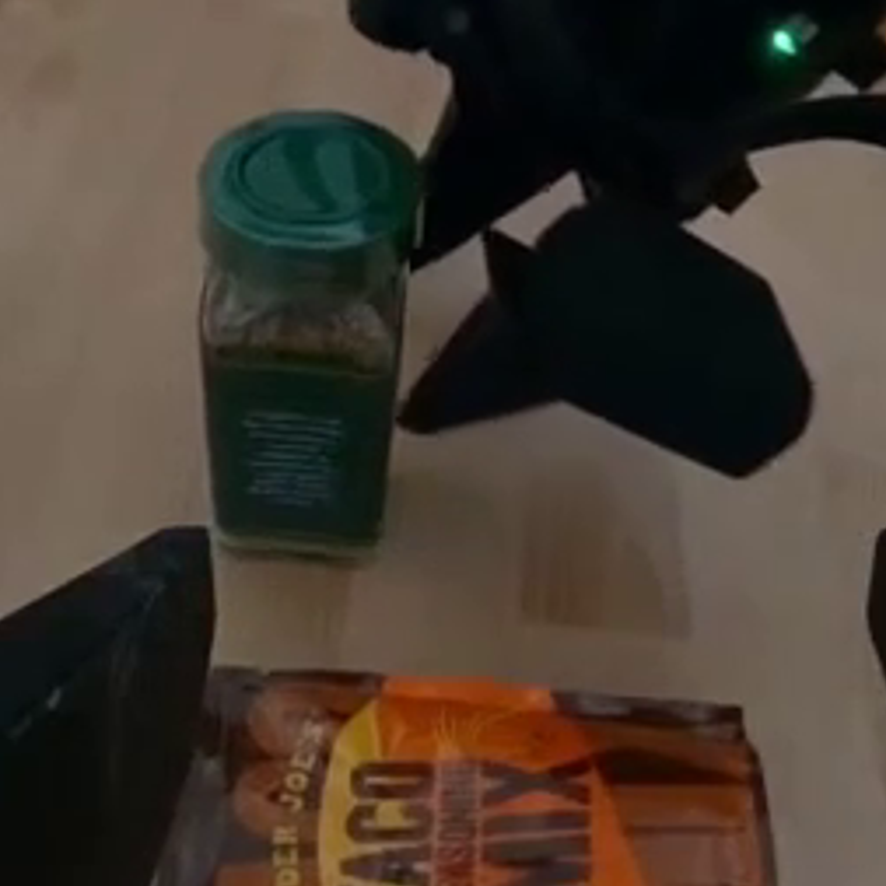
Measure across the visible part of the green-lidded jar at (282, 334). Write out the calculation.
Real size ≈ 4.0 cm
Opposite edges: (201, 334), (400, 334)
Apparent size = 400 - 201 = 199 px
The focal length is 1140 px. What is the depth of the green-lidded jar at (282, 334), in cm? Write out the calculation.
Depth = focal length * real size / apparent size = 1140 * 4.0 / 199 = 22.9 cm
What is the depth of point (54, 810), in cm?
7.3
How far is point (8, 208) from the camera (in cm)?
37.0
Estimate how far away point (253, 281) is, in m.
0.22
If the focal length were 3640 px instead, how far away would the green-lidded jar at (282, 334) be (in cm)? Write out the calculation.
Depth = focal length * real size / apparent size = 3640 * 4.0 / 199 = 73.2 cm
